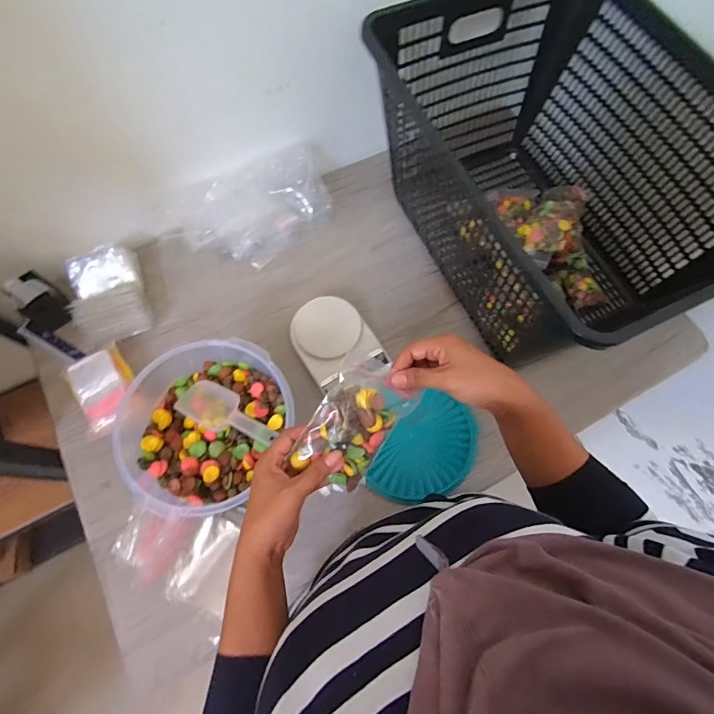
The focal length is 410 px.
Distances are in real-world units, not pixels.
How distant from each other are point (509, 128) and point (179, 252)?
2.293 ft

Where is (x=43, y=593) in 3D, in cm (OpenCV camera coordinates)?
(-91.2, 69.1, 123.5)

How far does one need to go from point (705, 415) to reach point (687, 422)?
52mm

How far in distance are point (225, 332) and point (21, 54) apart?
474 mm

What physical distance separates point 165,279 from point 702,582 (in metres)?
0.817

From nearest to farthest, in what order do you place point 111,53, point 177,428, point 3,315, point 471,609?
point 471,609 → point 177,428 → point 111,53 → point 3,315

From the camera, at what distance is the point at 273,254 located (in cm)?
77.7

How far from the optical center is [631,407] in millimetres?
1044

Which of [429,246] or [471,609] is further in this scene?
[429,246]

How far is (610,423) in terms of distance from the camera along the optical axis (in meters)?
1.120

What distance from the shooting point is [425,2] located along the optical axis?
573mm

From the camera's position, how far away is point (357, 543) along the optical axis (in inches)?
15.02

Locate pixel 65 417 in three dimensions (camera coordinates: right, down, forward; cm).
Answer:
(-46.7, 9.8, 67.6)

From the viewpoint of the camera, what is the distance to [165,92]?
0.693 meters

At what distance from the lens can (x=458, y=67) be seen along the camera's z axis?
0.703 m

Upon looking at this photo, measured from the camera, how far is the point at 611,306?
29.93 inches

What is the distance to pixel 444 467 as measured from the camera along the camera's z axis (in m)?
0.658

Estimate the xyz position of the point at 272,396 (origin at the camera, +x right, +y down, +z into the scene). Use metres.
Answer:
(-0.111, 0.053, 0.545)

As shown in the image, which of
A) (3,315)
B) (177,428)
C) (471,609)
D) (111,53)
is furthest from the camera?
(3,315)

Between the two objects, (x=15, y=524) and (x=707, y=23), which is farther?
(x=15, y=524)

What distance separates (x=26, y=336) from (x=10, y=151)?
29.3cm

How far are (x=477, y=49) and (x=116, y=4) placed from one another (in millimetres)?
564

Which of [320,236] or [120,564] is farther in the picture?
[320,236]
